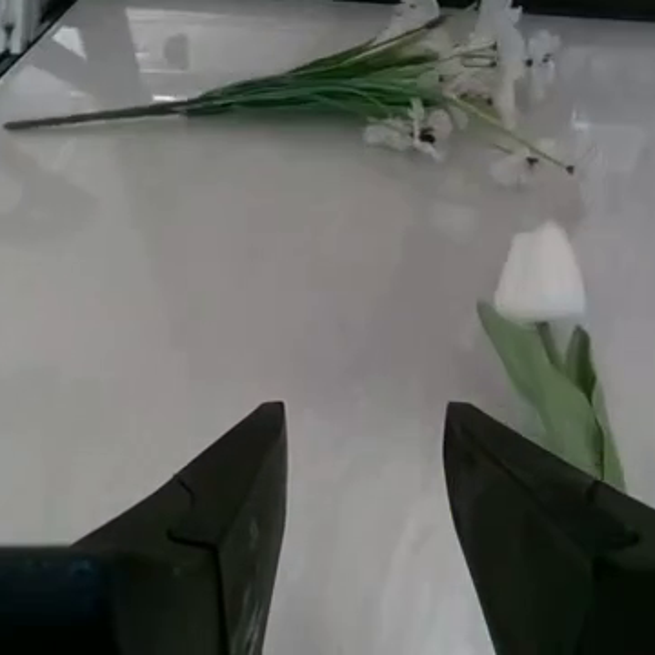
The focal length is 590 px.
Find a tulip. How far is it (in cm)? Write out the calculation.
Pixel: (543, 275)
Endpoints: (501, 272), (581, 272)
Span in the image = 581 - 501 = 80 px
True span ≈ 3.0 cm
Depth = focal length × true span / span in the image = 590 × 3.0 / 80 = 22.1 cm
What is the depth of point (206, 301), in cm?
26.0
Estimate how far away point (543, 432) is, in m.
0.215
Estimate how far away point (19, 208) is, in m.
0.302
